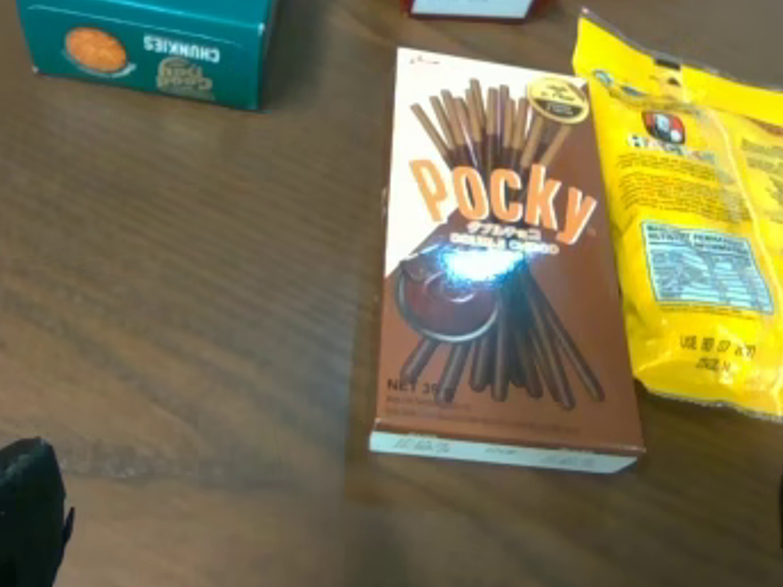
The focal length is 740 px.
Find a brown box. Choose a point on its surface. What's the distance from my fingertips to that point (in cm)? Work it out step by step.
Where the fingertips would meet: at (409, 497), depth ~ 9.5 cm
Brown box: at (505, 389), depth ~ 20.7 cm
Forward = object depth - fingertip depth = 20.7 - 9.5 = 11.2 cm
Right of the fingertips ~ 2.7 cm
Down from the fingertips ~ 1.1 cm
Straight-line distance = sqrt(forward**2 + right**2 + down**2) = sqrt(11.2**2 + 2.7**2 + 1.1**2) = 11.6 cm
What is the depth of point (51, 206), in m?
0.232
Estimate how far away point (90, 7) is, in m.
0.234
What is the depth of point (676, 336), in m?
0.224
